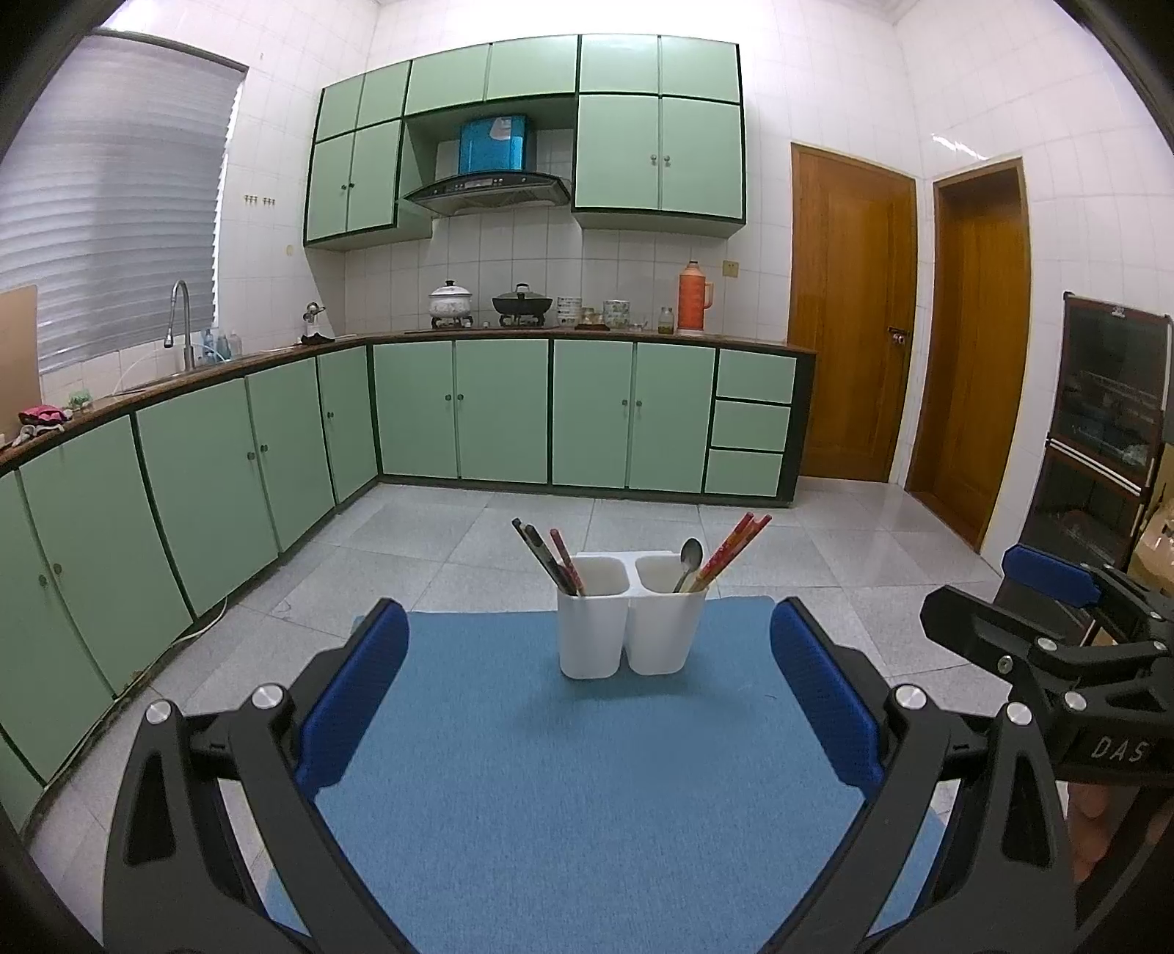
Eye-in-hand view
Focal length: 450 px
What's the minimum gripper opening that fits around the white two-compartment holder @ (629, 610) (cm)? 14.2 cm
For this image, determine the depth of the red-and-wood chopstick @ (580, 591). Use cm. 40.6 cm
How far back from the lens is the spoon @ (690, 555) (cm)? 46.7 cm
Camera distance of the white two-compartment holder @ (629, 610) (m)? 0.428 m
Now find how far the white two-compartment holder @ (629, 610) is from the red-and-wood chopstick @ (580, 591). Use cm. 5.8 cm
